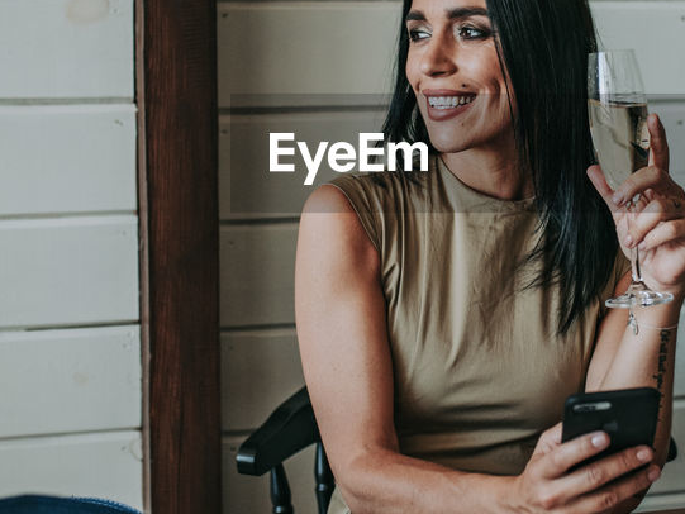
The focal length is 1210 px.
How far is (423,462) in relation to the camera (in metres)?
1.42

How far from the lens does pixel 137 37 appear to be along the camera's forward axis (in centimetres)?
183

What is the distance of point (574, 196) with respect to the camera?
1.69 meters

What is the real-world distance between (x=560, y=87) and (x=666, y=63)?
1.40 ft

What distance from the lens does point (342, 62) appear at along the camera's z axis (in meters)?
1.91

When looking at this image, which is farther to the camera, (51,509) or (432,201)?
(432,201)

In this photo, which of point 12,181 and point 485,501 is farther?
point 12,181

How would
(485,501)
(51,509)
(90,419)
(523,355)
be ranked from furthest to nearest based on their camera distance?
(90,419) → (523,355) → (485,501) → (51,509)

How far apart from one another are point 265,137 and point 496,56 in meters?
0.45

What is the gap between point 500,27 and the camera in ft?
5.29

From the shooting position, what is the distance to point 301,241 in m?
1.64

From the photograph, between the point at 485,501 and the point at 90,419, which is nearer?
the point at 485,501

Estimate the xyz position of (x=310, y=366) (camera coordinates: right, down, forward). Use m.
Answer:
(-0.04, 0.14, 1.59)

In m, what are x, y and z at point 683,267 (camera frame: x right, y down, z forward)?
(0.40, 0.01, 1.40)

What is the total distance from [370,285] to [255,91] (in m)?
0.45

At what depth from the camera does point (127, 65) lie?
1845 millimetres

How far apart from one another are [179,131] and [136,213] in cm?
17

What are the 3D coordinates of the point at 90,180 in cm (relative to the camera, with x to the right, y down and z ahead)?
(-38, -12, 187)

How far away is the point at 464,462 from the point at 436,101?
0.49 metres

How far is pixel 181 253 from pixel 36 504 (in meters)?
0.89

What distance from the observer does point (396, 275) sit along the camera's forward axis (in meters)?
1.63

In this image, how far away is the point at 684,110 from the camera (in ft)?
6.59

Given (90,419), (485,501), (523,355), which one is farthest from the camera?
(90,419)
